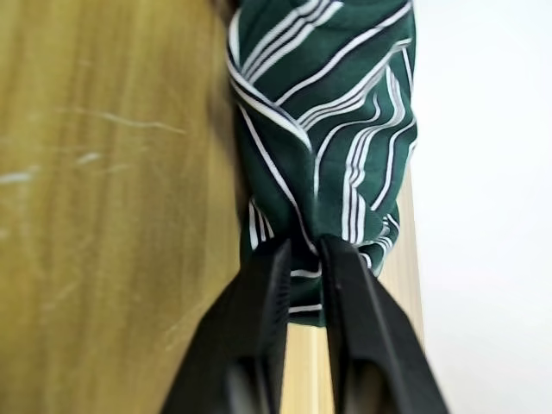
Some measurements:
checking depth order, the point at [247, 122] or the point at [482, 249] nearer the camera?
=> the point at [247, 122]
Let me know the depth of the point at [390, 136].
=> 17.1 cm
How far into the scene is the point at [134, 97], counting from the camera?
=> 8.7 cm
Would you say the point at [75, 257] sits under 5 cm away from the camera? Write 1 for yes and 0 for no.
=> 0
I'd like the distance from the camera to the point at [198, 185].
=> 10.5 cm
How long would a straight line from the point at [134, 97] to the point at [236, 190] be?
=> 5.2 cm
Estimate how far from the lens the point at [236, 190] is.
=> 12.3 cm
